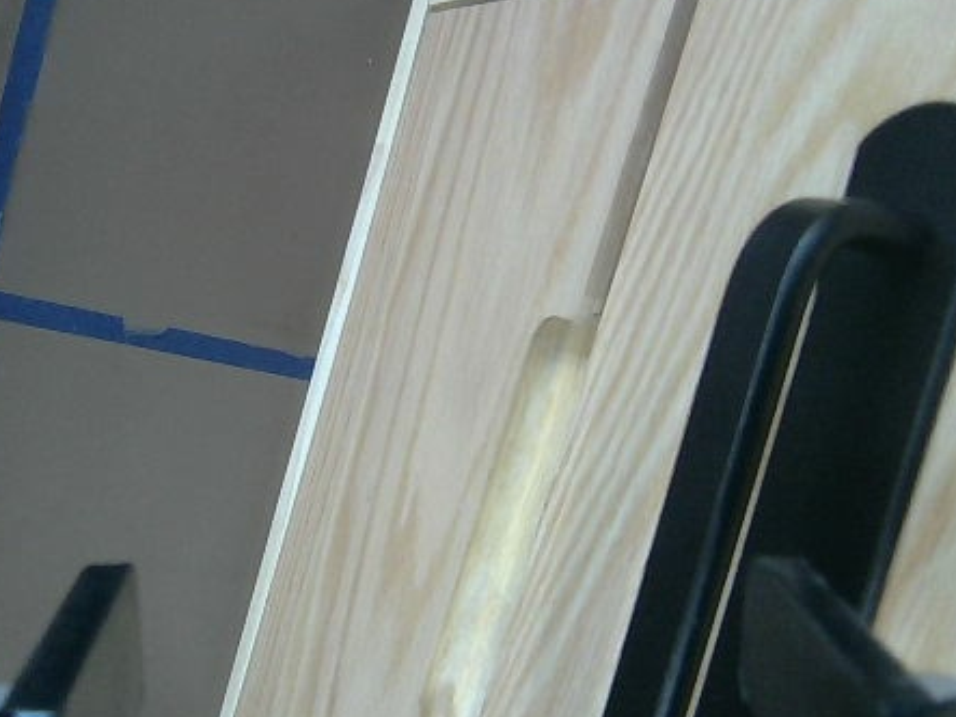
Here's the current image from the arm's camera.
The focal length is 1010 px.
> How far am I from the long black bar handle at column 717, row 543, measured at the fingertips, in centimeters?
Approximately 4.6 cm.
